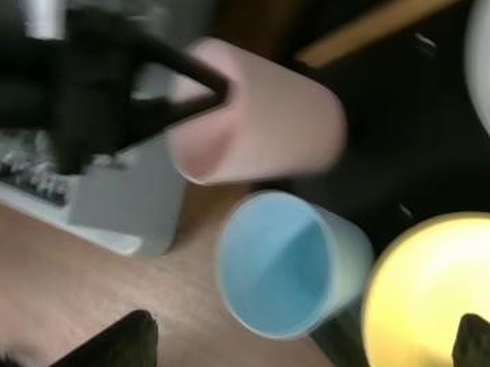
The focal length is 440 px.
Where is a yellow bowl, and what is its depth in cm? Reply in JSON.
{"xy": [474, 263], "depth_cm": 25.5}
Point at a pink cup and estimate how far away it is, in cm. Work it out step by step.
Position in the image: (271, 135)
Opposite edges: (245, 180), (274, 64)
Size in pixels = √((274 − 245)² + (180 − 64)²) = 120 px
True size ≈ 7.2 cm
Distance = focal length × true size ÷ size in pixels = 440 × 7.2 ÷ 120 = 26.4 cm
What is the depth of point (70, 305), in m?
0.46
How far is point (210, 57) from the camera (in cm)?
25.0
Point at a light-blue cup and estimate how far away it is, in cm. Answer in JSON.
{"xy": [296, 253], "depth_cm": 29.5}
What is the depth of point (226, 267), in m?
0.26
